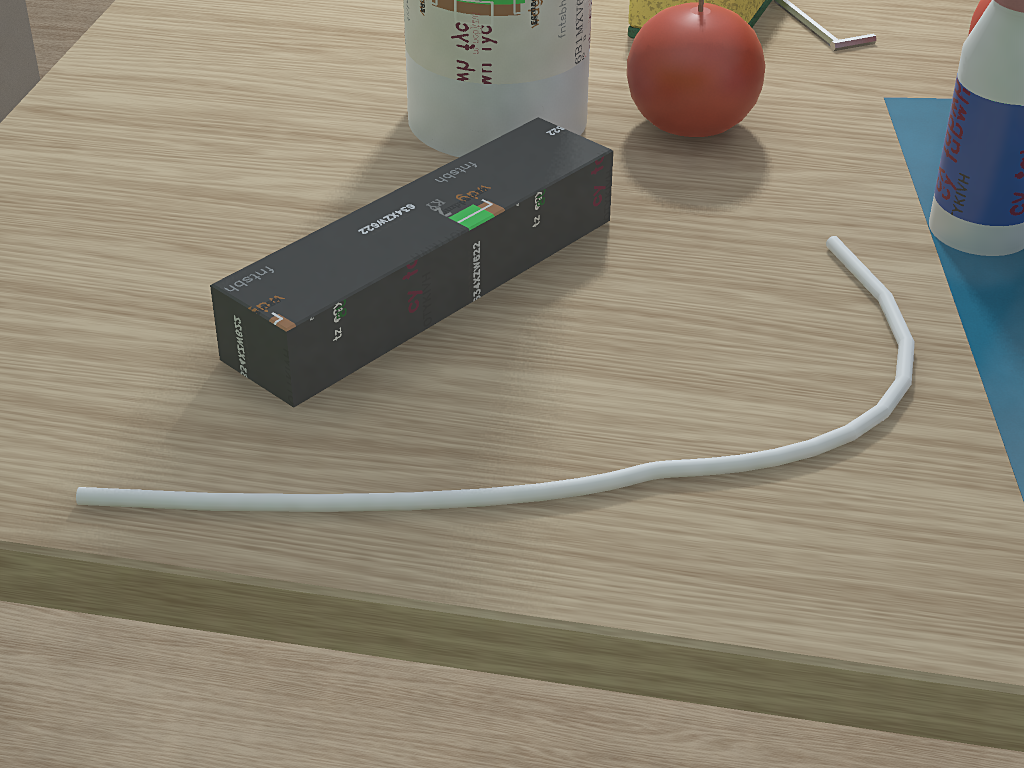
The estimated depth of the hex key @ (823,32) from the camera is 853 mm.
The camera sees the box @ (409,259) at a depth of 615 mm.
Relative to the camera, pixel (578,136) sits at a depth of 694 mm.
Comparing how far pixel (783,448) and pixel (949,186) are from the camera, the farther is pixel (949,186).
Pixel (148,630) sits 1708 mm from the camera.
